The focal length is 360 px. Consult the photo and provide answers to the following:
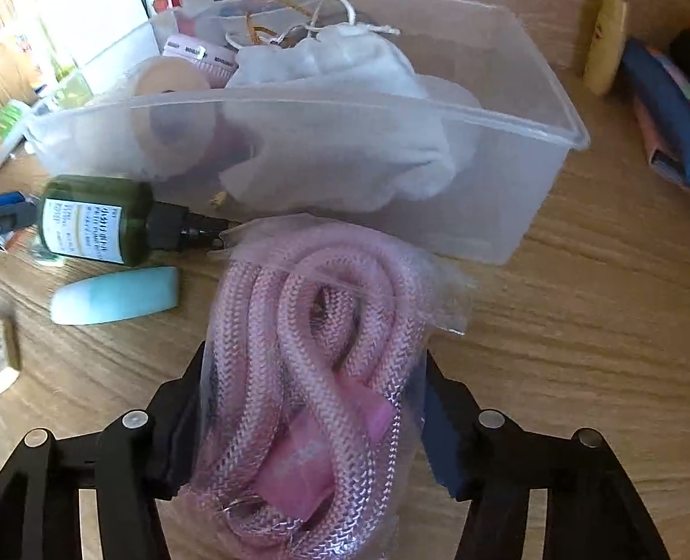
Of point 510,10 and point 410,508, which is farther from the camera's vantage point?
point 510,10

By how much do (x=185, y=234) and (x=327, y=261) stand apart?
7.4cm

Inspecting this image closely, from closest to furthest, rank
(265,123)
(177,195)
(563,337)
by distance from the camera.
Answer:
(265,123)
(563,337)
(177,195)

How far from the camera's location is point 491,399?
119 millimetres

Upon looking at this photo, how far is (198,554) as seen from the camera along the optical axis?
90 mm

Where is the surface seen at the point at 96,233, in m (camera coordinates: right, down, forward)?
(-0.106, -0.019, 0.125)

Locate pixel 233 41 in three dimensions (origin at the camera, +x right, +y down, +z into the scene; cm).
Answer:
(-8.1, -18.0, 21.7)

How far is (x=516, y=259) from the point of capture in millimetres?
151

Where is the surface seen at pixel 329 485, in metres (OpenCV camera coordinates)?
(-0.003, 0.051, 0.078)

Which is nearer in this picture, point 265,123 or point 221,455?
point 221,455

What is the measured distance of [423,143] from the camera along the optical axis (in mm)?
104

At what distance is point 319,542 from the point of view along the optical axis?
0.235 feet

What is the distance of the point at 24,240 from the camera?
6.87 inches

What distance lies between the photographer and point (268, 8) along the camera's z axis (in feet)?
0.636

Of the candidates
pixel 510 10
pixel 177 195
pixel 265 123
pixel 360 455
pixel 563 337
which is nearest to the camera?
pixel 360 455

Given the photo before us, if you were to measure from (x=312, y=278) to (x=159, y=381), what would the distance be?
79 mm

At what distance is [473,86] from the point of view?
21.6 cm

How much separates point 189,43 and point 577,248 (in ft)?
0.838

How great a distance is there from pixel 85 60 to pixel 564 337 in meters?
0.472

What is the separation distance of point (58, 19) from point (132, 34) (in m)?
0.175

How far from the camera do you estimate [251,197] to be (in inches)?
5.93

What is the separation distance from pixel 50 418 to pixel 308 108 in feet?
0.560
